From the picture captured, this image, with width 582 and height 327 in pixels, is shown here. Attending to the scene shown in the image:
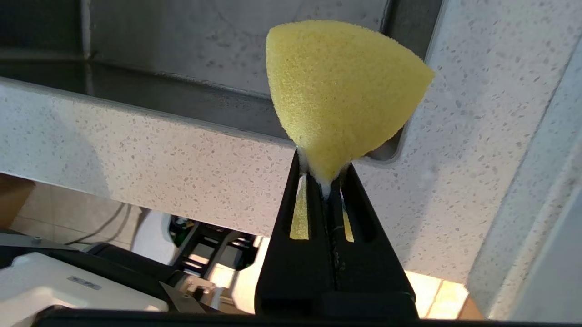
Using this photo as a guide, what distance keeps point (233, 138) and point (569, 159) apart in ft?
0.879

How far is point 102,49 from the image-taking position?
0.481 metres

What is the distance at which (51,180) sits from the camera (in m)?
0.320

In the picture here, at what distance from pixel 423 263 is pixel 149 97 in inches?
13.89

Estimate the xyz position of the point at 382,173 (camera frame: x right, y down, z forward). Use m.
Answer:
(0.084, 0.007, 0.272)

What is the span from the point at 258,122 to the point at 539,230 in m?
0.272

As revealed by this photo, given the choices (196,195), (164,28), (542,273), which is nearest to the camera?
(542,273)

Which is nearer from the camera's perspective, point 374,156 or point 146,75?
point 374,156

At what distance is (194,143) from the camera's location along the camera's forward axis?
288 millimetres

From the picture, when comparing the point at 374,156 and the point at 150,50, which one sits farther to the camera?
the point at 150,50

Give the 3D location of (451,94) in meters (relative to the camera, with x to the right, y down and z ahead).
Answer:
(0.136, -0.061, 0.247)

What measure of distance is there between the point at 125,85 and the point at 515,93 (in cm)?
43.2

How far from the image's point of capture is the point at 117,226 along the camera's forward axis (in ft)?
4.712

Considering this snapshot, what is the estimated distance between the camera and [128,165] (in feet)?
0.996

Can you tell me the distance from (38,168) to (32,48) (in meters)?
0.205

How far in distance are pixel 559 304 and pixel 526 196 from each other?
0.265ft

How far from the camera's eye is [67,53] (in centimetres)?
46.0

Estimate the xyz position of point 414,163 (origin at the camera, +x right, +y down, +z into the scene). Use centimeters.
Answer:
(11.2, -0.2, 26.6)

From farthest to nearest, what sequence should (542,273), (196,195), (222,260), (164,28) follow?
(222,260)
(164,28)
(196,195)
(542,273)

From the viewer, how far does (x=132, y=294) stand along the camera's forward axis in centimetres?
39.3

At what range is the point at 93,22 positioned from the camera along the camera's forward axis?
1.551 ft

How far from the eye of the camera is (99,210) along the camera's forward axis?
143.3 centimetres

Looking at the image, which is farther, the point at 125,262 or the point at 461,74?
the point at 125,262
